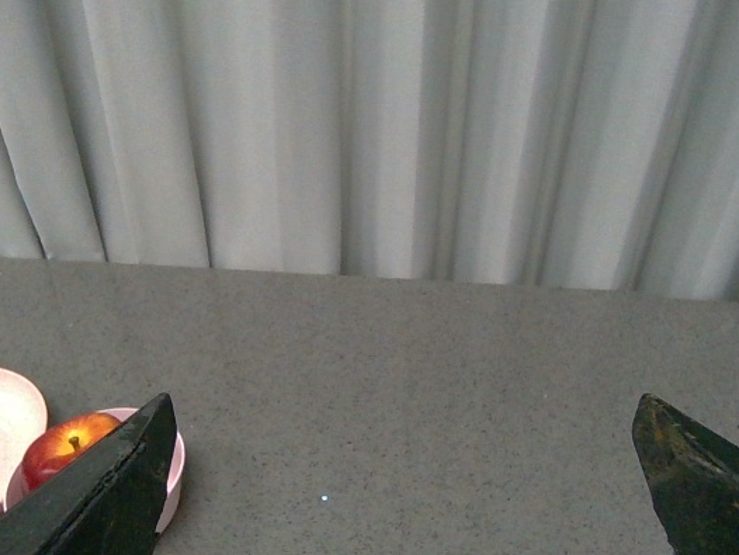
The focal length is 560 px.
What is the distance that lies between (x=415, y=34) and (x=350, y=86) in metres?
0.093

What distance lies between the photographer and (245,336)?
0.609 metres

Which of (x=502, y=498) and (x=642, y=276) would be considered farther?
(x=642, y=276)

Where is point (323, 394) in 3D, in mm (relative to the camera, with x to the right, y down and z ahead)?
(-44, 111, 532)

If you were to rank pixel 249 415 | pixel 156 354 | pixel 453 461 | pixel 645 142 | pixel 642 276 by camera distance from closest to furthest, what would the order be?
pixel 453 461 < pixel 249 415 < pixel 156 354 < pixel 645 142 < pixel 642 276

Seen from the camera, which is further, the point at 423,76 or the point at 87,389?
the point at 423,76

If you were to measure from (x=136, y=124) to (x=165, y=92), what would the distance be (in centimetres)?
5.1

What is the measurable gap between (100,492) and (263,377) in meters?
0.489

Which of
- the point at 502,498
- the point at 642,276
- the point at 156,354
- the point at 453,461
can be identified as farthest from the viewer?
the point at 642,276

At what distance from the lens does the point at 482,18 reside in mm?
605

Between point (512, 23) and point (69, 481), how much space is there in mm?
630

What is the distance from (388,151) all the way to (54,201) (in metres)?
0.425

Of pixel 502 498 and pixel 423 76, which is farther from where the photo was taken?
pixel 423 76

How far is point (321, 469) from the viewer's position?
1.482 ft

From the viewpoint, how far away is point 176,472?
38.7 cm

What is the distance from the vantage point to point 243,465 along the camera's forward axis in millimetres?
454

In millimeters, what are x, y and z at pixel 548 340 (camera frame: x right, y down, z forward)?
(194, 69, 615)

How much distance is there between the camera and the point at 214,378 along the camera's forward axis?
1.798ft

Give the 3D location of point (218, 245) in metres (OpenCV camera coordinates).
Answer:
(-0.201, -0.043, 0.737)

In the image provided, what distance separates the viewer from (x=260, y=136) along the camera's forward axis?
25.40 inches

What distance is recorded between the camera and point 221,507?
1.376 ft

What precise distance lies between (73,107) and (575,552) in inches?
27.06

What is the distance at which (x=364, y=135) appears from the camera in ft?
2.166
